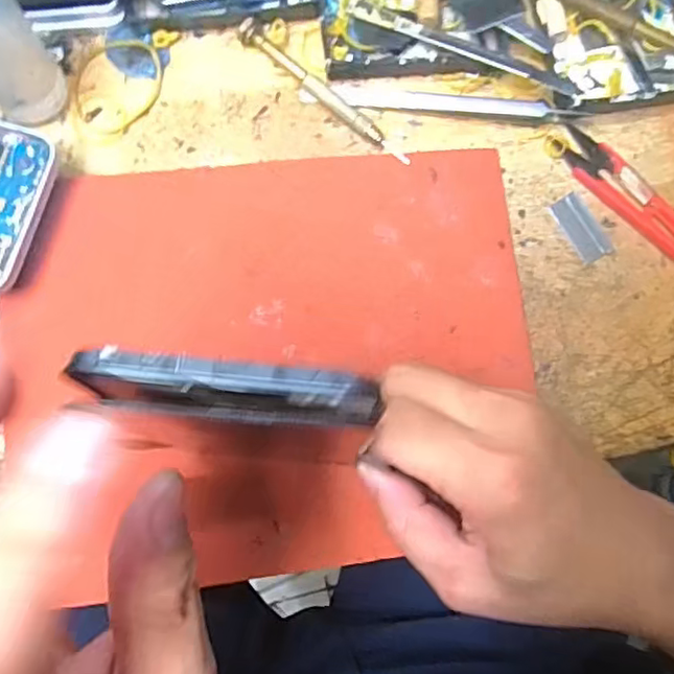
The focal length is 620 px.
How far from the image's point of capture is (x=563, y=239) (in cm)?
32.5

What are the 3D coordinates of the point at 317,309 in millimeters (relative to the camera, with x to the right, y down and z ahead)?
(-9, -13, 312)

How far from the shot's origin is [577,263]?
323mm

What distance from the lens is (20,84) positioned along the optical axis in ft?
1.007

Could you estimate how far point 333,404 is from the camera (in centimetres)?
15.9

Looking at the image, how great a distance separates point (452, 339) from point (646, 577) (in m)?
0.139

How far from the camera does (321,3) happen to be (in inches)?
13.37

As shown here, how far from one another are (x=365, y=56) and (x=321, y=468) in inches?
8.60

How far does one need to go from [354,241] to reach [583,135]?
0.142 m

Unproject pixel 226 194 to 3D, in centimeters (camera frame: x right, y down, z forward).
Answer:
(-5.5, -7.2, 32.3)

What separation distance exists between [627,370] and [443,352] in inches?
3.92

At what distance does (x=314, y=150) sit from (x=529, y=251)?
0.414 ft

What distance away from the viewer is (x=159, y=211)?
0.321 metres

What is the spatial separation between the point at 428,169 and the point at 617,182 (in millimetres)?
104

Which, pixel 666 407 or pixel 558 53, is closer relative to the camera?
pixel 666 407

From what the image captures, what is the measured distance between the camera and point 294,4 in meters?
0.341

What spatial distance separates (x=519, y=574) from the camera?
0.701ft

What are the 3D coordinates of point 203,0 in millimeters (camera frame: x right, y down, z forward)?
(-68, -175, 337)

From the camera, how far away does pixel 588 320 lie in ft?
1.042
